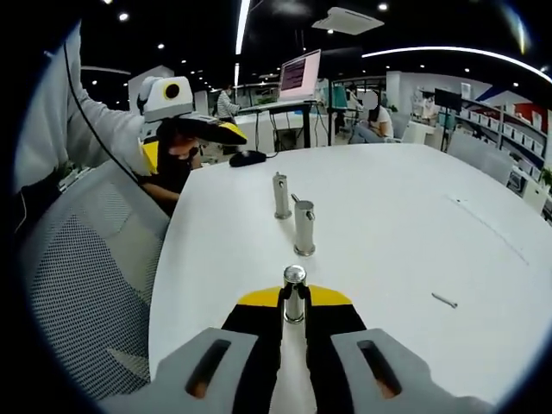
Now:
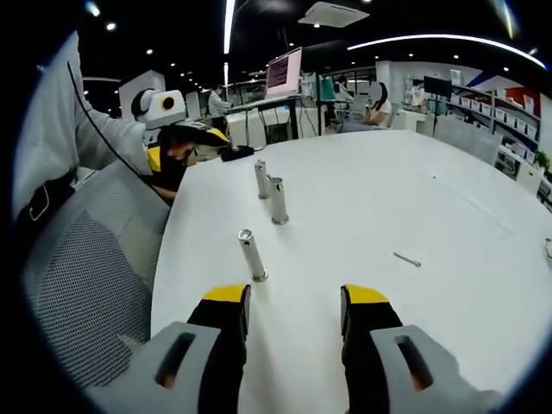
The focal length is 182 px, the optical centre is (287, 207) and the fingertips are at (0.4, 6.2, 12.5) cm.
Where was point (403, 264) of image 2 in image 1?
[441, 305]
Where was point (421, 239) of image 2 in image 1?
[455, 275]
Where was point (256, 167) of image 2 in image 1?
[275, 182]
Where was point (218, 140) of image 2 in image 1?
[233, 136]
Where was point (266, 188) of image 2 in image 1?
[286, 207]
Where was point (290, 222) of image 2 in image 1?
[315, 252]
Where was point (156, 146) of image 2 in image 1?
[154, 141]
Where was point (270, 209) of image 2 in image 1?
[292, 234]
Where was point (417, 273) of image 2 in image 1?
[454, 315]
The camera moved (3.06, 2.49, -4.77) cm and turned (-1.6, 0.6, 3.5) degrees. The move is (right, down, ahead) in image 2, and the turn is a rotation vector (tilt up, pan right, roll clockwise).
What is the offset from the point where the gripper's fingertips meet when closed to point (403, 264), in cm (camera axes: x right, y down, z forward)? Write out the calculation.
Match in image 1: (441, 305)
Lens distortion: too large to triangulate
Depth by eye ≈ 17.4 cm
Right of the camera ≈ 13.6 cm
Down from the camera ≈ 6.6 cm
From the fingertips = (right, down, depth) − fingertips = (13.6, 6.6, 17.4) − (0.4, 6.2, 12.5) = (13.2, 0.4, 4.9) cm
Between the fingers? no
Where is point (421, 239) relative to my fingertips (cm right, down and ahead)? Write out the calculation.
Match in image 1: (455, 275)
Lens distortion: too large to triangulate
Depth by eye ≈ 19.9 cm
Right of the camera ≈ 18.4 cm
Down from the camera ≈ 4.4 cm
From the fingertips = (right, down, depth) − fingertips = (18.4, 4.4, 19.9) − (0.4, 6.2, 12.5) = (18.0, -1.8, 7.4) cm
Between the fingers? no
